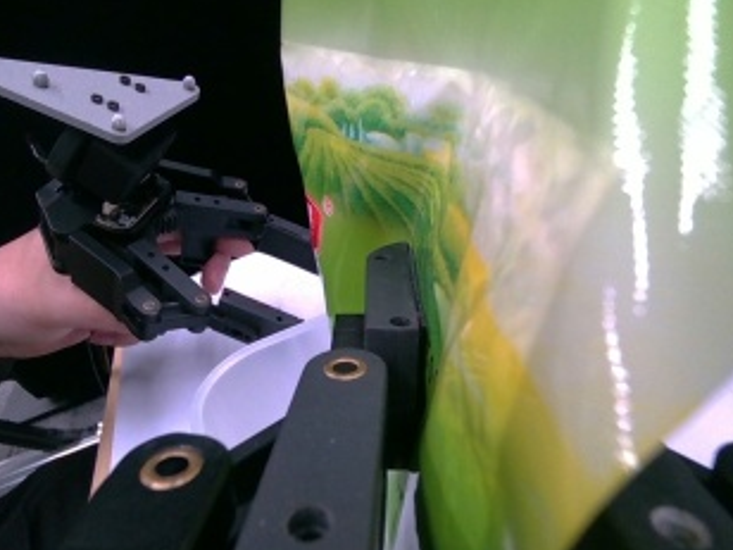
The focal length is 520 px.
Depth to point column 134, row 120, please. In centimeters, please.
21.2 centimeters.
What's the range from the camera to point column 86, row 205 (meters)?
0.236 meters.
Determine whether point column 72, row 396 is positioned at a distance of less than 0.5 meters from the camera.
Nope.
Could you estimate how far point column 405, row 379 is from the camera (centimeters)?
8.6 centimeters.
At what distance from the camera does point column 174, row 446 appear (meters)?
0.065 meters.
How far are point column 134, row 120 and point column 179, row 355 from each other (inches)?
7.3 inches.
